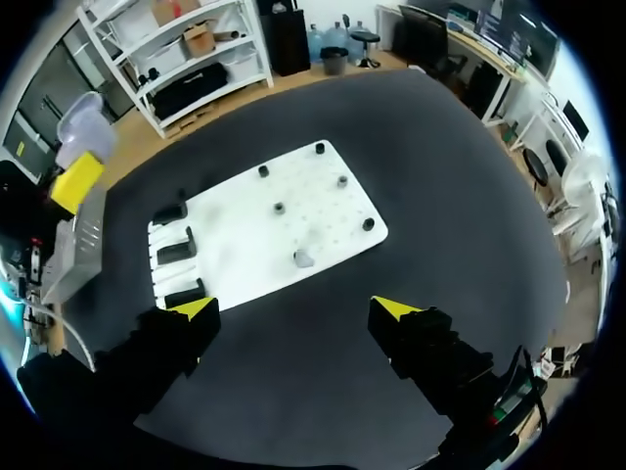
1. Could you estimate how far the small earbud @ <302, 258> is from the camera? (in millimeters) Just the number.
182
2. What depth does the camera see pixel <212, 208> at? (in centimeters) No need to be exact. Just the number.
25
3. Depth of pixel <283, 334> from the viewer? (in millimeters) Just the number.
192
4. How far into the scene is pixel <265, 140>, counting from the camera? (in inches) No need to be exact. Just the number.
12
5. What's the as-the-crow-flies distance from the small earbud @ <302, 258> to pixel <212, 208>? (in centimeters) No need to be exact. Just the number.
15
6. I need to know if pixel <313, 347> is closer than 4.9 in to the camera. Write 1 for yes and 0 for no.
0
